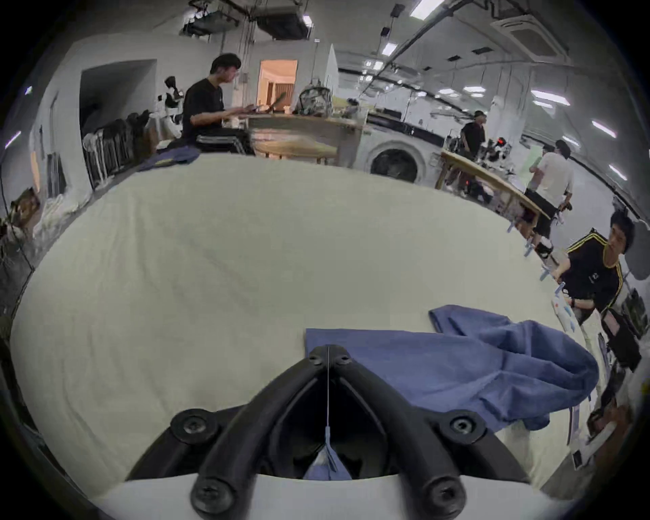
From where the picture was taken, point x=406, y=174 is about 125 centimeters away.
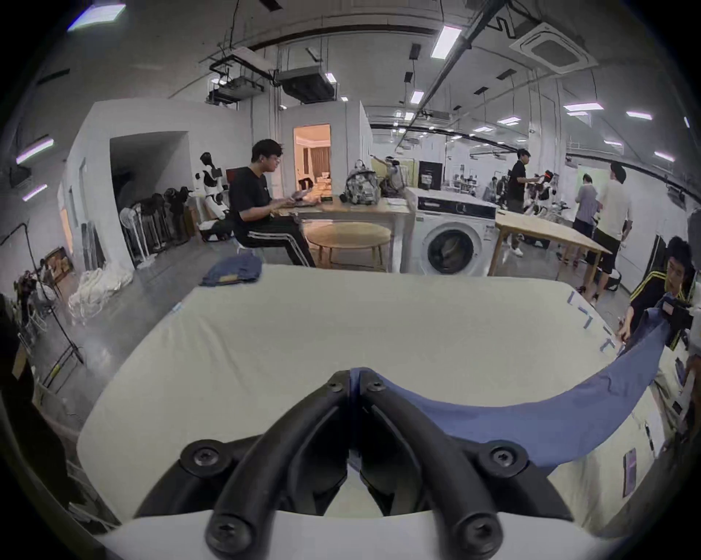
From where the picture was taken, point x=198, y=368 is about 43 centimeters away.
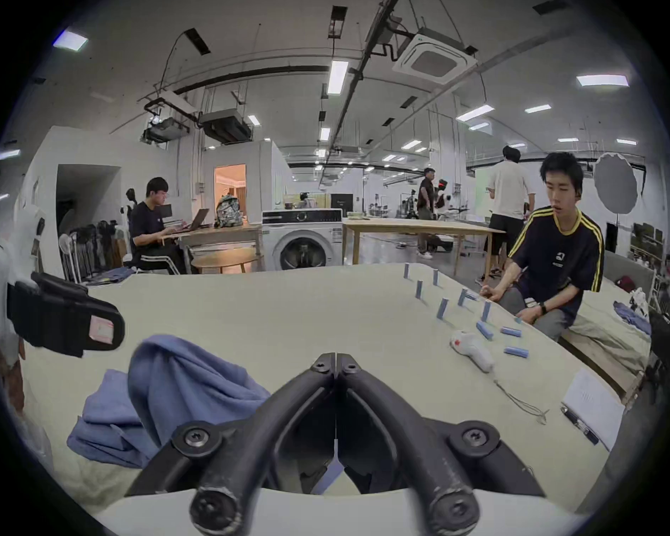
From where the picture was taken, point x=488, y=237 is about 172 centimeters away.
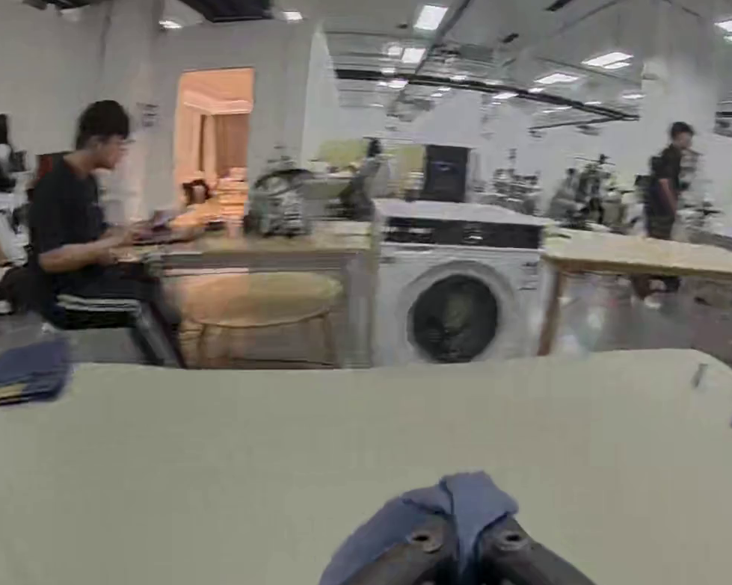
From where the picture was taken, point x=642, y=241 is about 195 centimeters away.
